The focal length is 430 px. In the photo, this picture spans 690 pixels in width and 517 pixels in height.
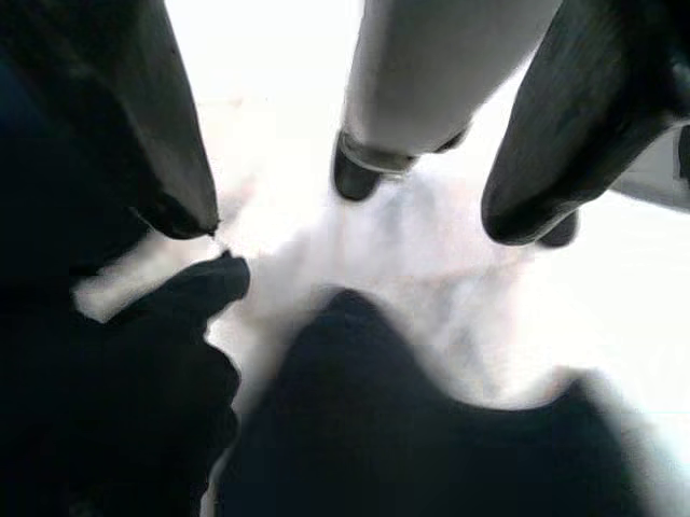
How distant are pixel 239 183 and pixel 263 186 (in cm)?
3.4

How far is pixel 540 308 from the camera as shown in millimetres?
614

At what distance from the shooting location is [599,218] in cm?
62.5

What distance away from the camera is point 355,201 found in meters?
0.604

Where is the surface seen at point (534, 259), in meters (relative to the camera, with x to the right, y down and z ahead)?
(0.271, -0.009, 0.613)

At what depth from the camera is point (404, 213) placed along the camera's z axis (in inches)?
24.06

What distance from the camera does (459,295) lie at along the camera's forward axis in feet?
2.006

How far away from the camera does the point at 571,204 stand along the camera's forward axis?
0.073m

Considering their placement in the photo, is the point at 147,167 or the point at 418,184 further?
the point at 418,184

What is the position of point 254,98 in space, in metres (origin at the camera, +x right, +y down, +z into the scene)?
(-0.127, -0.235, 0.604)

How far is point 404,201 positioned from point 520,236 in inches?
20.85

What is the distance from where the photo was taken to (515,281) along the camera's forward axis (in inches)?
24.13

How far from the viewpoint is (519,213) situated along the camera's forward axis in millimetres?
84

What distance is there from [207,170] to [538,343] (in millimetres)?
617

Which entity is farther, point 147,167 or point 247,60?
point 247,60

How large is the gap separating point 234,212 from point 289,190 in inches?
3.31

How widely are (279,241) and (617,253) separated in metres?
0.488

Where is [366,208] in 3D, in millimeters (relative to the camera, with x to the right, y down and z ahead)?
(30, -80, 610)

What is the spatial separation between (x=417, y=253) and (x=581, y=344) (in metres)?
0.273

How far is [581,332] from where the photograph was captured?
61.6 cm
